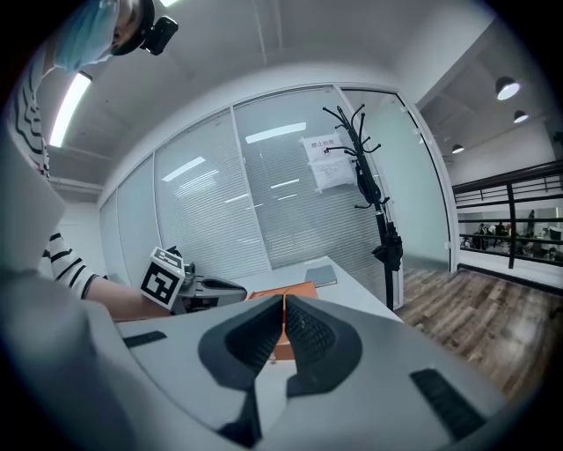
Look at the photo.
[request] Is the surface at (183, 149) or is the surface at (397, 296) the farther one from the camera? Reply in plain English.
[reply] Out of the surface at (183, 149) and the surface at (397, 296), the one further from the camera is the surface at (183, 149).
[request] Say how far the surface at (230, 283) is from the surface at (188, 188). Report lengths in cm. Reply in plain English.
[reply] The 3D distance between the surface at (230, 283) and the surface at (188, 188) comes to 122.1 centimetres.
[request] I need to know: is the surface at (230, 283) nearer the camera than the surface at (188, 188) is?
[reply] Yes.
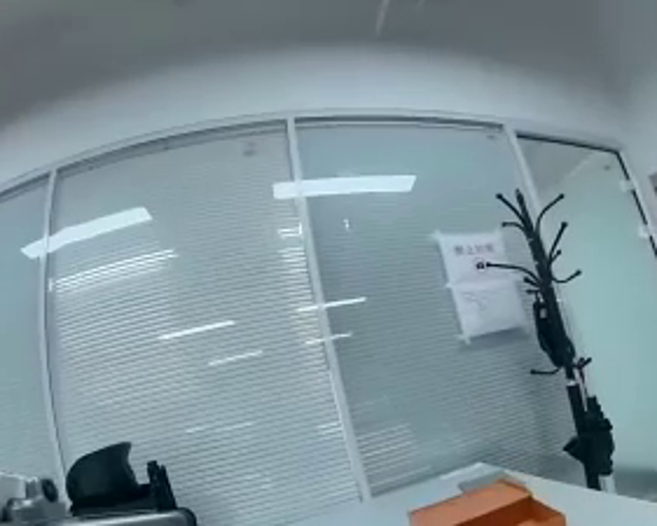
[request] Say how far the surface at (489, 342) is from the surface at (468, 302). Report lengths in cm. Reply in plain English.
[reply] The 3D distance between the surface at (489, 342) and the surface at (468, 302) comes to 19.0 centimetres.
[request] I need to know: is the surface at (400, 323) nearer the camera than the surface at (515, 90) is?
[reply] Yes.
